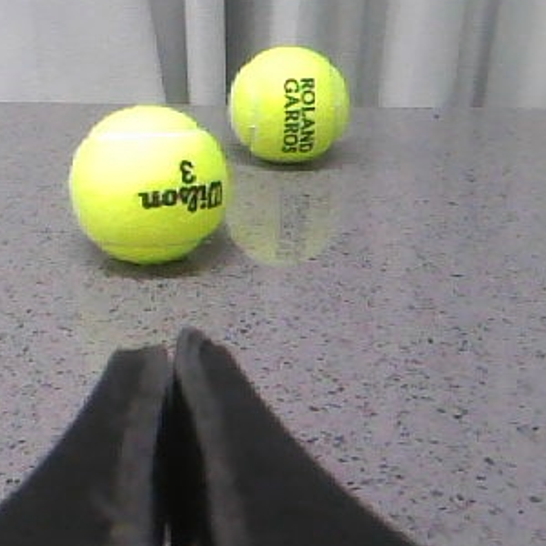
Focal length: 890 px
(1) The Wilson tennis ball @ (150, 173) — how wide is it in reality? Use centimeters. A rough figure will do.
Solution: 7 centimeters
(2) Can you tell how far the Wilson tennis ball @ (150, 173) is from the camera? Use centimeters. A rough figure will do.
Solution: 36 centimeters
